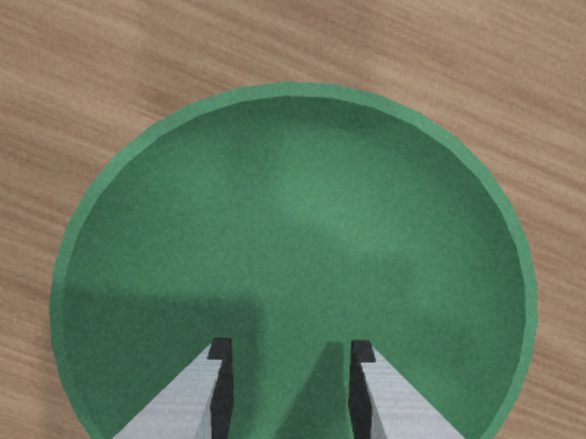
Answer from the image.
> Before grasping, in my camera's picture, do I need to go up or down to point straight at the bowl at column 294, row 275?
In the picture, up.
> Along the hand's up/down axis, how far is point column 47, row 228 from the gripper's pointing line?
34 mm up.
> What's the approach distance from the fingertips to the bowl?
Looks like 16 mm.
